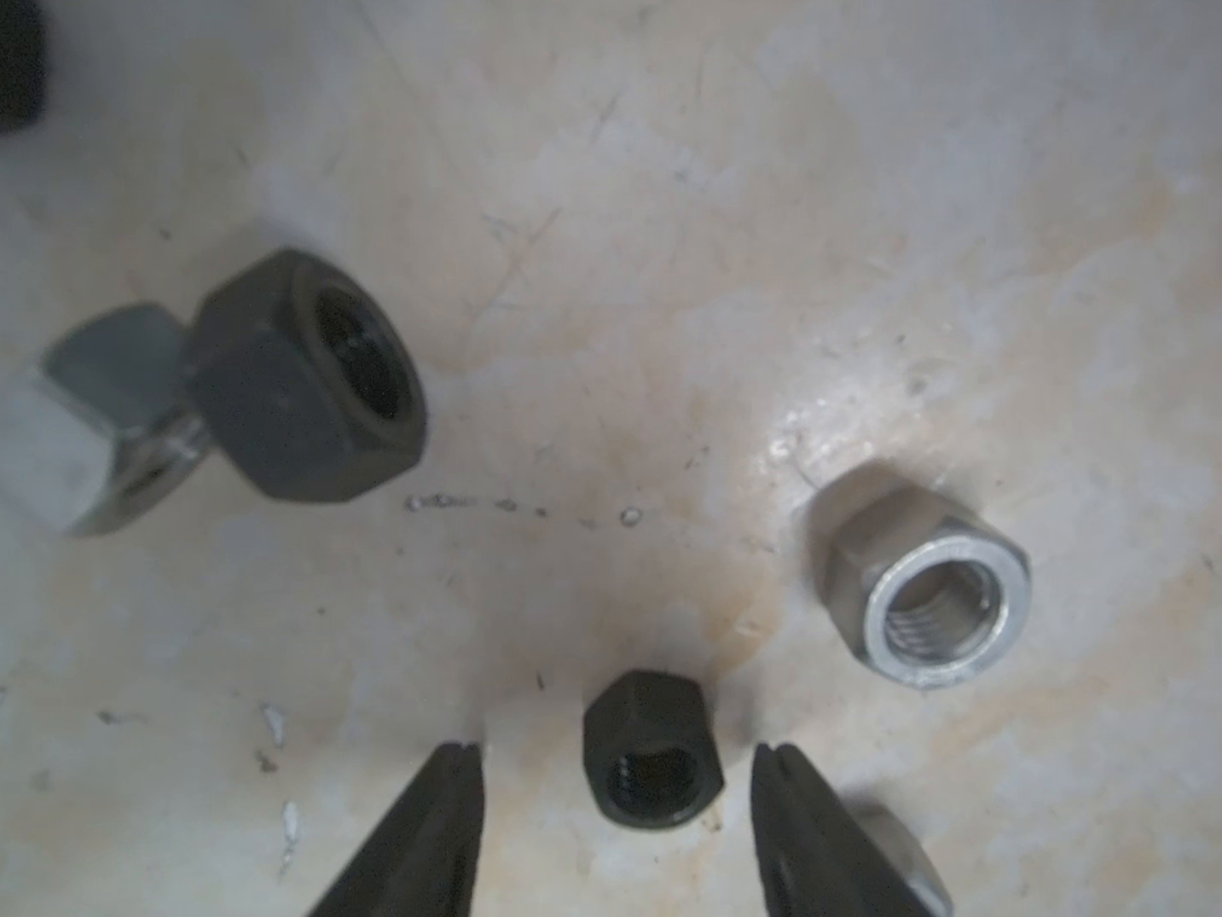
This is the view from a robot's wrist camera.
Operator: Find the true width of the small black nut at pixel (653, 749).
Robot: around 2.0 cm
